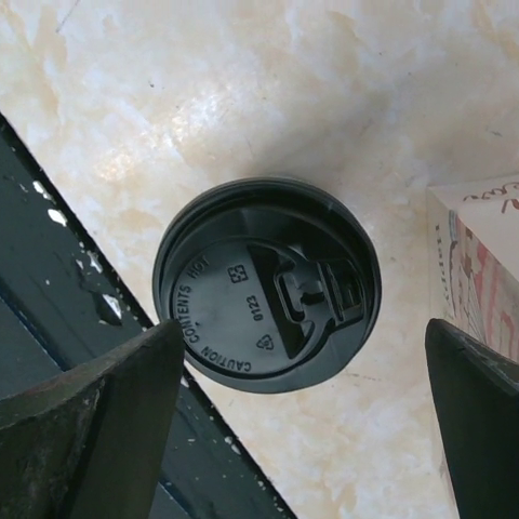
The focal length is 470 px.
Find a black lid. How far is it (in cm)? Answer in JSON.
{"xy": [267, 270], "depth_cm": 16.6}
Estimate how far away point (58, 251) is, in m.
0.272
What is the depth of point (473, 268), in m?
0.193
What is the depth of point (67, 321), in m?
0.288
